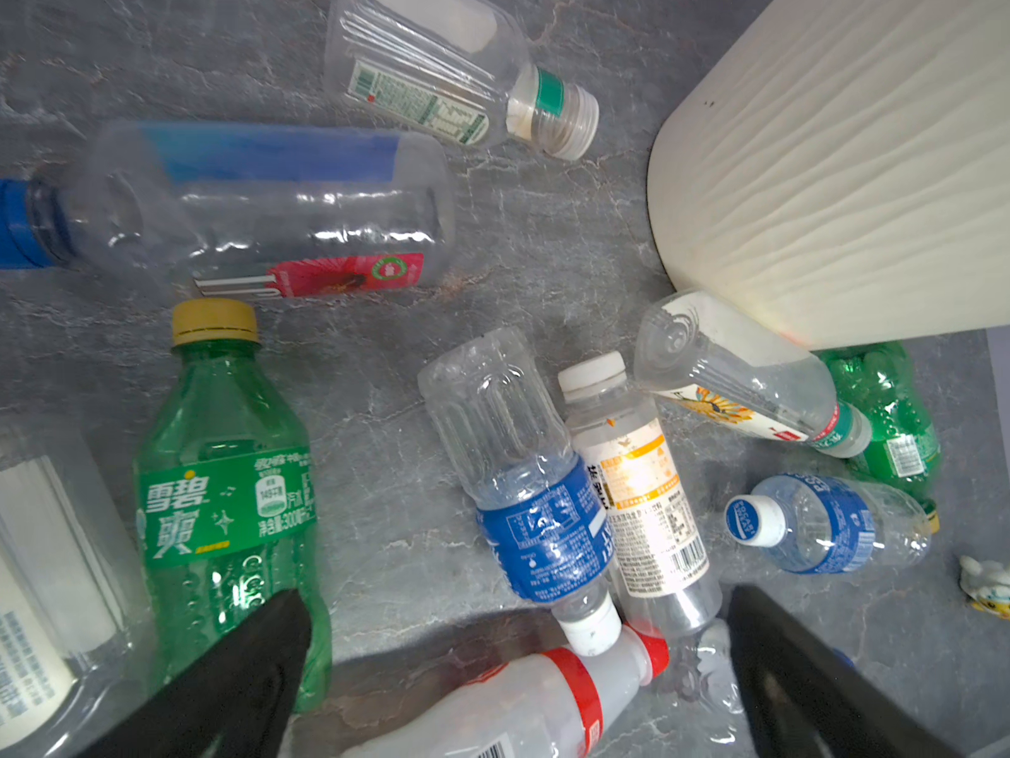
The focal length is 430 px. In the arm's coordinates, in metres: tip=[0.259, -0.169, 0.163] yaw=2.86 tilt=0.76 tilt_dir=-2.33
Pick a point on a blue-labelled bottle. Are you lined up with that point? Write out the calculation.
Blue-labelled bottle: at (540, 514)
Where the gripper would land, going straight down: (389, 529)
Gap right in the picture ≈ 0.058 m
Gap up in the picture ≈ 0.011 m
Picture right, in the arm's axes = (cos(yaw), sin(yaw)) = (cos(2.86), sin(2.86)) = (-0.961, 0.278)
Picture up, in the arm's axes = (-sin(yaw), cos(yaw)) = (-0.278, -0.961)
Move = gap right * picture right + gap up * picture up = 0.058 * (-0.961, 0.278) + 0.011 * (-0.278, -0.961) = (-0.059, 0.006) m
New position = tip + move = (0.259, -0.169) + (-0.059, 0.006) = (0.200, -0.163) m
Distance to move = sqrt((-0.059)^2 + 0.006^2) = 0.059 m
Lined up (within 0.02 m)? 0.059 >= 0.02, so no
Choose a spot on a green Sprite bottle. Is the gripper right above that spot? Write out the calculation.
Green Sprite bottle: at (225, 456)
Where the gripper would land, going straight down: (389, 529)
Gap right in the picture ≈ -0.072 m
Gap up in the picture ≈ 0.035 m
Picture right, in the arm's axes = (cos(yaw), sin(yaw)) = (cos(2.86), sin(2.86)) = (-0.961, 0.278)
Picture up, in the arm's axes = (-sin(yaw), cos(yaw)) = (-0.278, -0.961)
Move = gap right * picture right + gap up * picture up = -0.072 * (-0.961, 0.278) + 0.035 * (-0.278, -0.961) = (0.059, -0.054) m
New position = tip + move = (0.259, -0.169) + (0.059, -0.054) = (0.318, -0.223) m
Distance to move = sqrt(0.059^2 + (-0.054)^2) = 0.080 m
Lined up (within 0.02 m)? 0.080 >= 0.02, so no
